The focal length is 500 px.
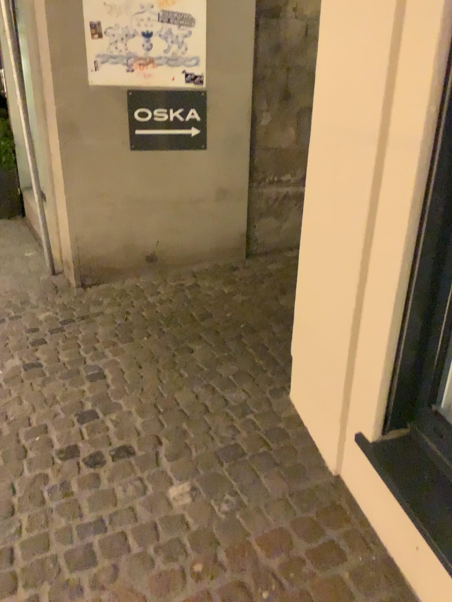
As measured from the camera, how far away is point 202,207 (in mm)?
3848

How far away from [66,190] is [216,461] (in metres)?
2.39

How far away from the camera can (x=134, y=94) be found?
3.41 metres

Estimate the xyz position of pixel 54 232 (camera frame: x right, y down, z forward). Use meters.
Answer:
(-1.40, -0.50, 4.05)

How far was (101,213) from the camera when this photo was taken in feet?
12.0

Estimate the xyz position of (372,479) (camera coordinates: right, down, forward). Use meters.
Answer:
(0.46, 0.59, 1.56)

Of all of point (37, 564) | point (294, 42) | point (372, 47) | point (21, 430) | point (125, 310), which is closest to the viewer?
point (372, 47)

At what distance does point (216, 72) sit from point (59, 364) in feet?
7.46

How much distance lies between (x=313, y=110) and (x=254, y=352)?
4.49 feet

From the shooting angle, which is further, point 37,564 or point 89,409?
point 89,409

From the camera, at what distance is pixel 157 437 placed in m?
2.05

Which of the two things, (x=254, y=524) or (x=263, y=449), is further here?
(x=263, y=449)

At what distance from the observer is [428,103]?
1179 millimetres

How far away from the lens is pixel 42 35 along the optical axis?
135 inches

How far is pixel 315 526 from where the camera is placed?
161cm

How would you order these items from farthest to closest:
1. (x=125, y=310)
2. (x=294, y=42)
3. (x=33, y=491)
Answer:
(x=294, y=42) → (x=125, y=310) → (x=33, y=491)

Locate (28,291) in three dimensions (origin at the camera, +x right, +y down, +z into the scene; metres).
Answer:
(-1.50, -0.02, 3.77)

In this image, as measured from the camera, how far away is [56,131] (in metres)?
3.56

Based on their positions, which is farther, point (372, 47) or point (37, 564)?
point (37, 564)

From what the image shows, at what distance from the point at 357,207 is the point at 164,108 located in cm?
241

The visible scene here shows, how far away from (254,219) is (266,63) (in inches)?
45.7

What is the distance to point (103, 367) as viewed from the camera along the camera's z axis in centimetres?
261

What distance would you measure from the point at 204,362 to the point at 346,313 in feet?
3.80
